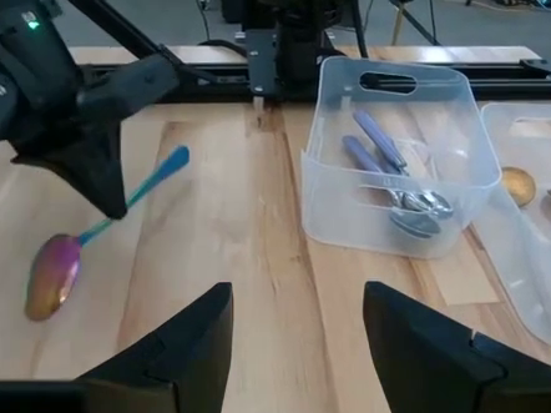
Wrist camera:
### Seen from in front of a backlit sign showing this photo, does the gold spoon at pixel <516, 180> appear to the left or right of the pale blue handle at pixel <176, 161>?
Right

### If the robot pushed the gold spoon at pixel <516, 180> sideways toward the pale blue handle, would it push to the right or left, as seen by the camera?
Left

